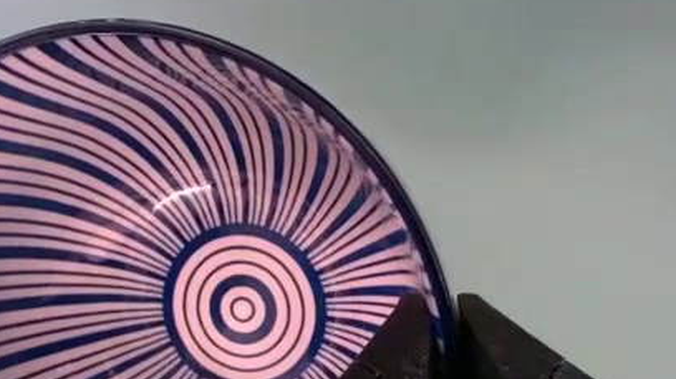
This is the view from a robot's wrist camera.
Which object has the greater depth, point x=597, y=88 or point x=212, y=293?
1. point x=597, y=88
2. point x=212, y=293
1. point x=597, y=88

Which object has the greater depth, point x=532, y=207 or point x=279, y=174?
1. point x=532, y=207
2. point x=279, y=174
1. point x=532, y=207

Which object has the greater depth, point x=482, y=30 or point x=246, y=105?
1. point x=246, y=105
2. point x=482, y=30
2. point x=482, y=30

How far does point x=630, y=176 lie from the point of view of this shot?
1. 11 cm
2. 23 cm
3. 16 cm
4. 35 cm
2. 23 cm

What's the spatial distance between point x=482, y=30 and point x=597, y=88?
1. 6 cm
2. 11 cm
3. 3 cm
1. 6 cm

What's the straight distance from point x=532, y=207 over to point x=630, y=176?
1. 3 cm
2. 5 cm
2. 5 cm

